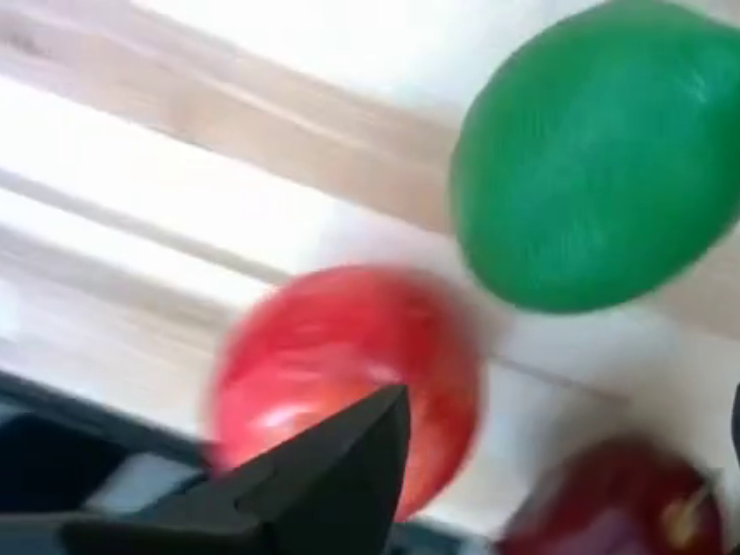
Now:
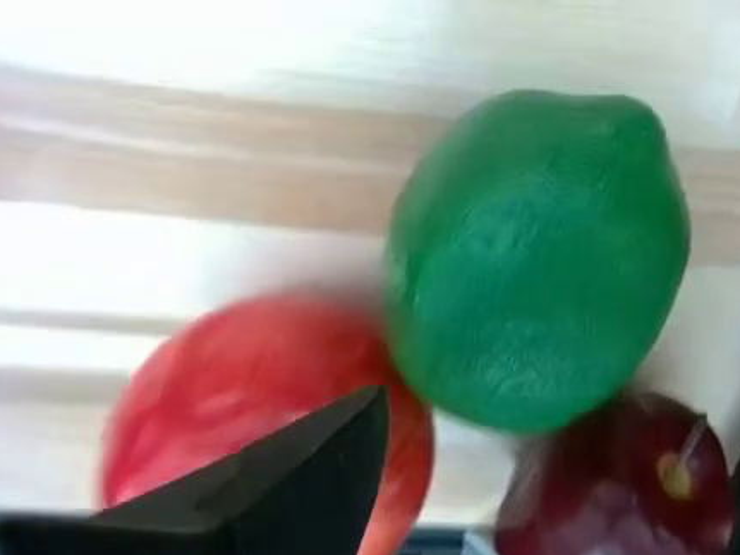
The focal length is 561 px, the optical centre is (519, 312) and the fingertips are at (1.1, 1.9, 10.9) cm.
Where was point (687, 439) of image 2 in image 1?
[693, 495]
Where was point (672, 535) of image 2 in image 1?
out of view
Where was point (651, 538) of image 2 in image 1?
out of view
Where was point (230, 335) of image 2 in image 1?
[325, 293]
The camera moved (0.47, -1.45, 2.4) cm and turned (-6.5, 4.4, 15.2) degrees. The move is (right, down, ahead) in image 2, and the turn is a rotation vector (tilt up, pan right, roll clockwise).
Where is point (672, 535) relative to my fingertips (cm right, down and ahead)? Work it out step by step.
Same point in image 1: out of view, so can't triangulate
Estimated depth ≈ 14.6 cm
Right of the camera = (x - centre x) * depth / focal length = (672 - 519) * 14.6 / 561 = 4.0 cm
Down from the camera = (y - centre y) * depth / focal length = (535 - 312) * 14.6 / 561 = 5.8 cm
From the fingertips = (right, down, depth) - fingertips = (4.0, 5.8, 14.6) - (1.1, 1.9, 10.9) = (2.9, 3.9, 3.7) cm
Is that point where the fingertips would close? no
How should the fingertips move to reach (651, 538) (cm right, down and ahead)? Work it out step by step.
Same point in image 1: out of view, so can't triangulate
Estimated depth ≈ 14.6 cm
Right of the camera = (x - centre x) * depth / focal length = (651 - 519) * 14.6 / 561 = 3.4 cm
Down from the camera = (y - centre y) * depth / focal length = (538 - 312) * 14.6 / 561 = 5.9 cm
From the fingertips = (right, down, depth) - fingertips = (3.4, 5.9, 14.6) - (1.1, 1.9, 10.9) = (2.3, 4.0, 3.7) cm
Is that point where the fingertips would close? no
